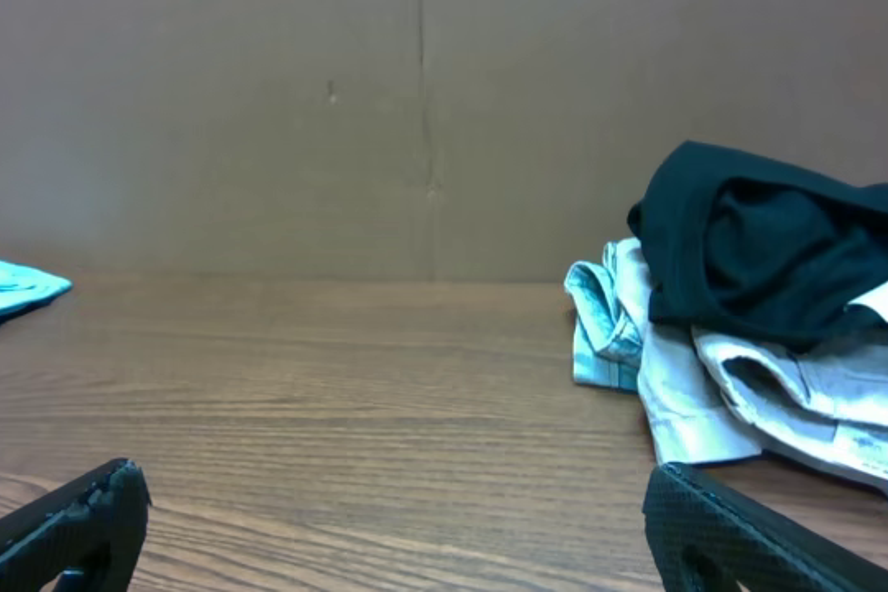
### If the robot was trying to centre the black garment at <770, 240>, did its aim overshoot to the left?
yes

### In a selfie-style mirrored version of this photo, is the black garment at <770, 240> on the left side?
yes

